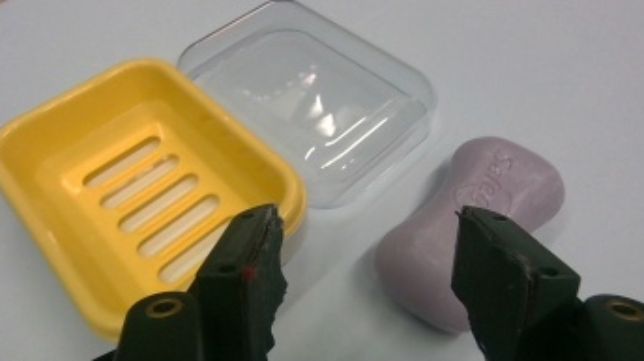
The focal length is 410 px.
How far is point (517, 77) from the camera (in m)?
0.242
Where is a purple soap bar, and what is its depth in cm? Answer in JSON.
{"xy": [504, 180], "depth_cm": 16.6}
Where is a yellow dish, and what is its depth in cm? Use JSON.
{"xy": [128, 167], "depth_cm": 20.1}
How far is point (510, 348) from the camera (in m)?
0.077
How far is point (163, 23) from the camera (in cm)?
27.3
